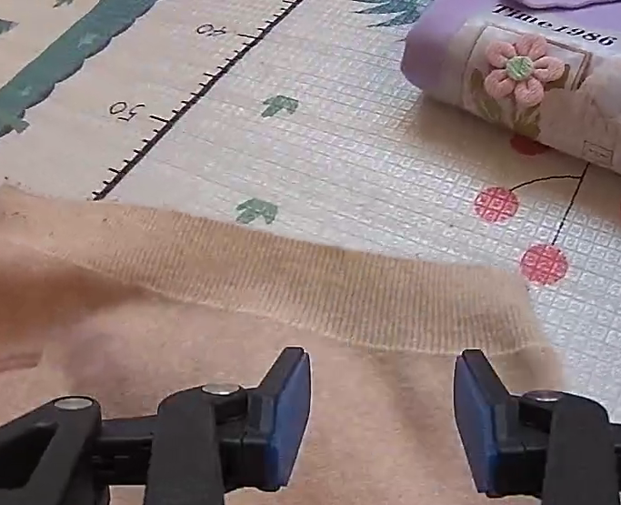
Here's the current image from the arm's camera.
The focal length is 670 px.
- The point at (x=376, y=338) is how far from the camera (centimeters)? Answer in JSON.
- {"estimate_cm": 29.8}
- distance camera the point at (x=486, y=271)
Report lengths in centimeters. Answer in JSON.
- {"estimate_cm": 31.9}
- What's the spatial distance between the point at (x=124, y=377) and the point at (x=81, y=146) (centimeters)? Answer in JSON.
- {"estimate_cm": 21.0}
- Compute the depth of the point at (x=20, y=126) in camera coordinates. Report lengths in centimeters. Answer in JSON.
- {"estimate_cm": 48.0}
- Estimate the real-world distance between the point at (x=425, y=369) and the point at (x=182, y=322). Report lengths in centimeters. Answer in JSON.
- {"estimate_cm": 11.3}
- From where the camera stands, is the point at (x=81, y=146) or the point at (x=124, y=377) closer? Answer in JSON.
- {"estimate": "point at (x=124, y=377)"}
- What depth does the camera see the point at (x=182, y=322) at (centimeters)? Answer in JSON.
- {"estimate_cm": 31.1}
